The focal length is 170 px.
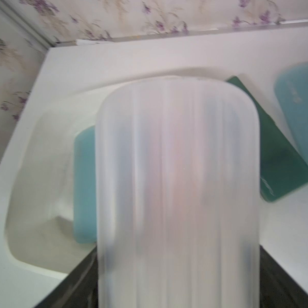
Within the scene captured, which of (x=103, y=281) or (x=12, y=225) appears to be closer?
(x=103, y=281)

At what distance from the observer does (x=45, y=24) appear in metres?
0.562

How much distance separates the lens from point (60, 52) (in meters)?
0.547

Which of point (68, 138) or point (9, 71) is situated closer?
point (68, 138)

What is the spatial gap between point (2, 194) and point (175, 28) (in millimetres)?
562

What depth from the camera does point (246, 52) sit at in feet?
1.021

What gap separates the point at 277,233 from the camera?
222mm

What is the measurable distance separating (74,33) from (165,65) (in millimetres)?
343

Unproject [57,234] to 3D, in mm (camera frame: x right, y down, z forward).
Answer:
(-190, 150, 371)

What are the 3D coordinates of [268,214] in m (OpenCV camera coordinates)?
(0.166, 0.081, 0.231)

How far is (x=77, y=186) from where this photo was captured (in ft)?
1.249

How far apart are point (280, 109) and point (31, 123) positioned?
1.958ft

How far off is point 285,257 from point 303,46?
32.1 cm

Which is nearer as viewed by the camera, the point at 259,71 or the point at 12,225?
the point at 259,71

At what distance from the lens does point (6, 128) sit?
0.597 m

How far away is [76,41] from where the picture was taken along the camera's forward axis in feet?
1.835

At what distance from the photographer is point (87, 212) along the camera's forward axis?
1.158 ft
